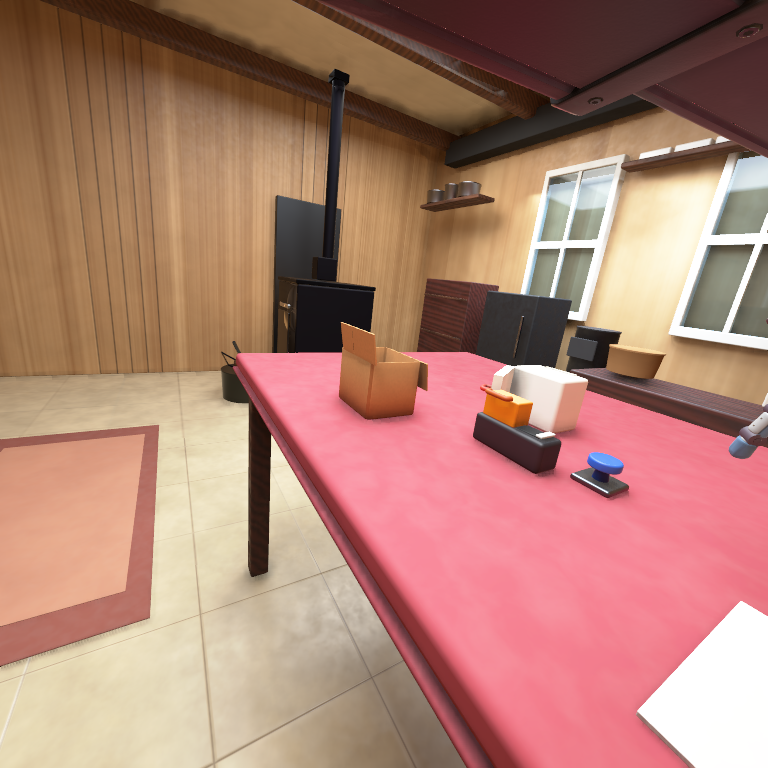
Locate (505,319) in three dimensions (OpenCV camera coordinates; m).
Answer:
(1.041, -0.553, 3.021)

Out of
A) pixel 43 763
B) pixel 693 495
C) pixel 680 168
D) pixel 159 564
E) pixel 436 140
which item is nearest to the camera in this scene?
pixel 693 495

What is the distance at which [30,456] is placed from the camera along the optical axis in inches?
79.70

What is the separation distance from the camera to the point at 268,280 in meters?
4.038

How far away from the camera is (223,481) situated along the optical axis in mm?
2017

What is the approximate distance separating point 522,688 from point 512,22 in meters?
0.393

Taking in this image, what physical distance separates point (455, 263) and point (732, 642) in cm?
454.2

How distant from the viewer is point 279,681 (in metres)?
1.070

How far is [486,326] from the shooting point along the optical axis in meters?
3.207

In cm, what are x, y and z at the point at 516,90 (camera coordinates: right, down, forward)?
(113.9, -252.3, 303.0)

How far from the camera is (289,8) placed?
2545mm

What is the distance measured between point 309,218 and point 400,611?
14.038ft

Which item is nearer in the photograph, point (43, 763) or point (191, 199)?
point (43, 763)

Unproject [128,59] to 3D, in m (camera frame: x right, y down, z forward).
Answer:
(-2.152, -2.733, 2.968)

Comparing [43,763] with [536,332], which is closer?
[43,763]

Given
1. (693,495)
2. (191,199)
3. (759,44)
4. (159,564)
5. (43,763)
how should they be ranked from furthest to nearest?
(191,199)
(159,564)
(43,763)
(693,495)
(759,44)

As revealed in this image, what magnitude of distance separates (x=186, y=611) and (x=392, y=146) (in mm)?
4862

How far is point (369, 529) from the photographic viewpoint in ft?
1.432

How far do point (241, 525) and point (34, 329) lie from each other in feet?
10.163

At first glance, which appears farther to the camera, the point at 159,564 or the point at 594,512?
the point at 159,564

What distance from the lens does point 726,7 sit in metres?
0.090

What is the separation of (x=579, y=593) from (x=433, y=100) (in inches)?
175.69

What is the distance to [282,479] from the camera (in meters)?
2.102
